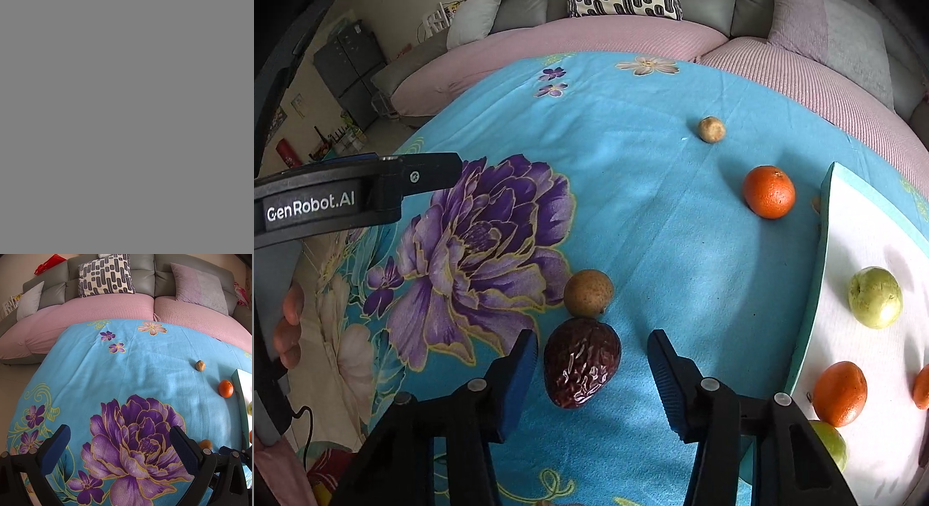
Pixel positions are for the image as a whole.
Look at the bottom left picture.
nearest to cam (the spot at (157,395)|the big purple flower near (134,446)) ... big purple flower near (134,446)
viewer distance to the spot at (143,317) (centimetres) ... 43.7
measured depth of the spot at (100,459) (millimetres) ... 144
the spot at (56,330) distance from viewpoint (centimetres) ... 47.9
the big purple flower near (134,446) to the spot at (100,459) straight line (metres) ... 0.055
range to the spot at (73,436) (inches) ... 6.3
